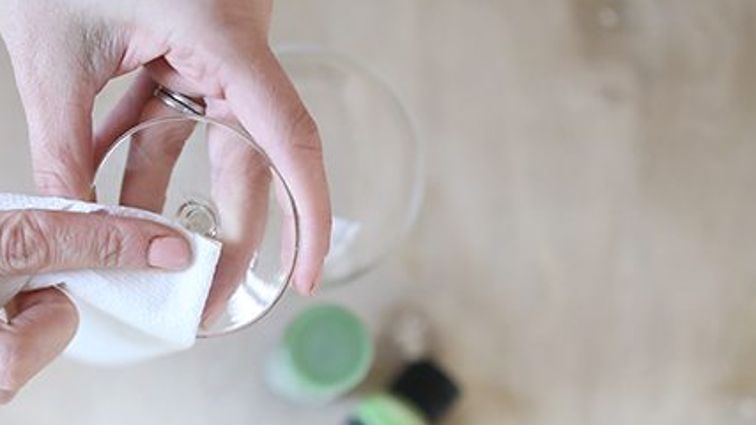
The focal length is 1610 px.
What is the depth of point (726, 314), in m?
0.70
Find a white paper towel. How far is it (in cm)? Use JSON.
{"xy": [103, 293], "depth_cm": 53.3}
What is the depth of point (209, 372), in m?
0.67
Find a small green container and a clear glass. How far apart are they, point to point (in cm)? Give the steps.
Small green container: pixel (319, 356), depth ≈ 65.1 cm
Clear glass: pixel (360, 158), depth ≈ 65.6 cm
Difference across the image ≈ 8.2 cm
Depth difference = 65.6 - 65.1 = 0.5 cm
Straight-line distance = √(difference across the image² + depth difference²) = √(8.2² + 0.5²) = 8.2 cm
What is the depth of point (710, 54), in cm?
70.8
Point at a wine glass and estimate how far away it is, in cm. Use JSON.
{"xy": [209, 202], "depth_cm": 54.7}
